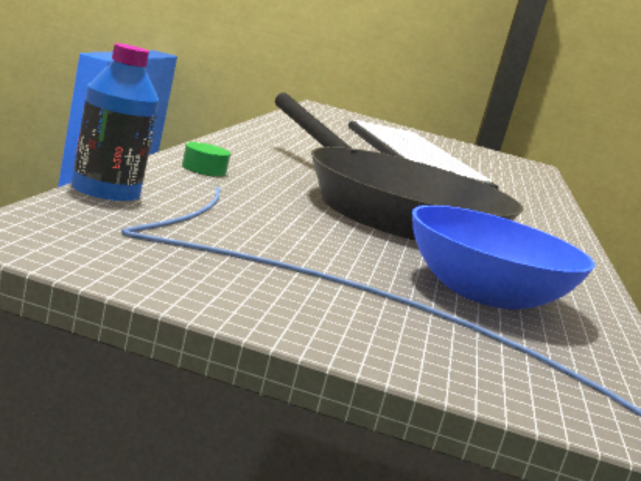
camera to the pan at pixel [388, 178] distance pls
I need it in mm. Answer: 1034
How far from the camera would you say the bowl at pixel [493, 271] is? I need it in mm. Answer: 657
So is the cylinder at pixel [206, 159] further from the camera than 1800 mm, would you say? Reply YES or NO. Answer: NO.
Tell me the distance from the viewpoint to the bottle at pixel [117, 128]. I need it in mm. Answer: 707
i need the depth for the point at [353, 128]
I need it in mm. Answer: 1474
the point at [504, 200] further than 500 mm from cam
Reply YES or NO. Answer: YES.
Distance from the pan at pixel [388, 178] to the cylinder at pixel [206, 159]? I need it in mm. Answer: 249
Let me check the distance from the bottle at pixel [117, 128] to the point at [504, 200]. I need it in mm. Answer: 467
